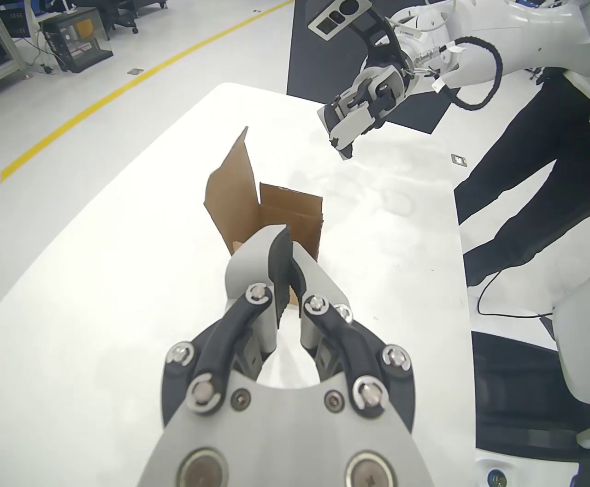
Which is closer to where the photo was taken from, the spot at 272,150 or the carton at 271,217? carton at 271,217
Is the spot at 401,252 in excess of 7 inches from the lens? yes
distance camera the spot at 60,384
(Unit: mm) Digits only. 215
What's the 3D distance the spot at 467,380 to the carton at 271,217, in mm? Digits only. 309
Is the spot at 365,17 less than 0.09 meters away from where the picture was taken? no
